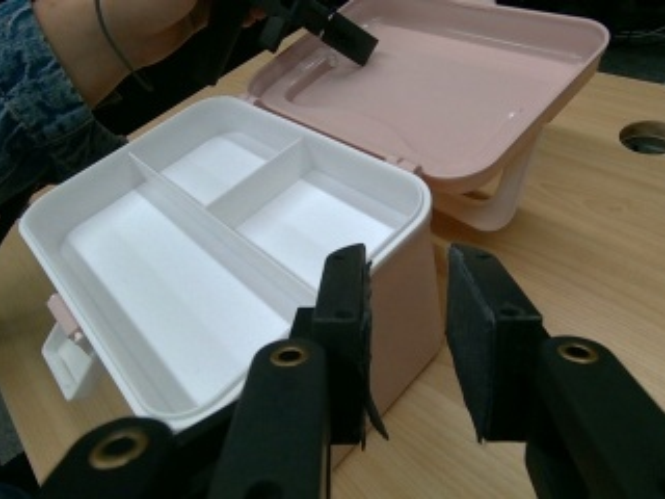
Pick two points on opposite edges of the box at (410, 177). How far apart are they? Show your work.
Actual span ≈ 34.3 cm
Edge pixels: (67, 394), (596, 61)
Span in pixels = √((596 - 67)² + (394 - 61)²) = 625 px
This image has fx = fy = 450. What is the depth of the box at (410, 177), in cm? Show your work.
Distance = focal length × actual span / span in pixels = 450 × 34.3 / 625 = 24.7 cm
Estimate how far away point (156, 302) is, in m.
0.237
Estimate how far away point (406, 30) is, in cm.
37.6
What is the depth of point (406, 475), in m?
0.255
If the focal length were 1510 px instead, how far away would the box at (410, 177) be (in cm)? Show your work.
Distance = focal length × actual span / span in pixels = 1510 × 34.3 / 625 = 82.9 cm
